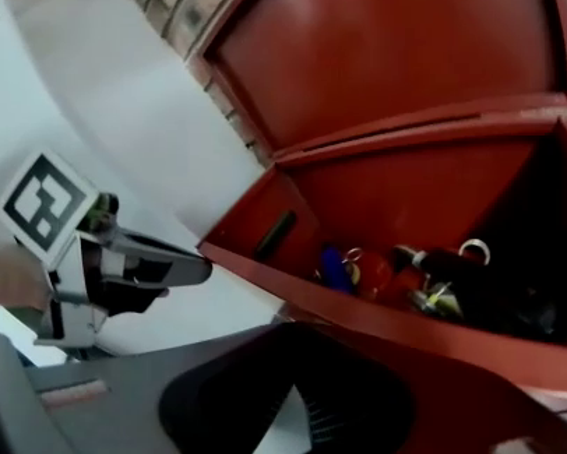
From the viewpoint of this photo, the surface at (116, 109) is 0.237 metres away.
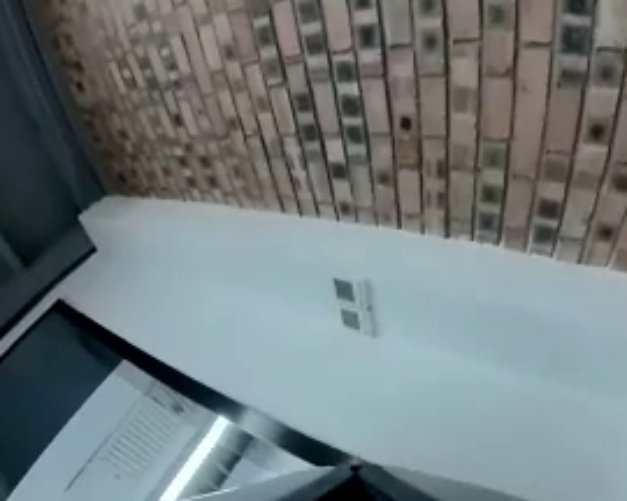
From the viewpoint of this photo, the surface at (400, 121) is 0.702 metres away.
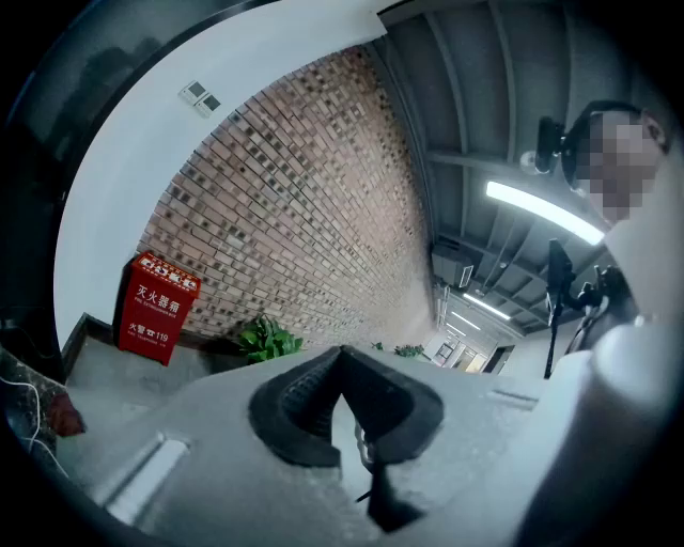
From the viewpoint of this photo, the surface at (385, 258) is 2.084 metres away.
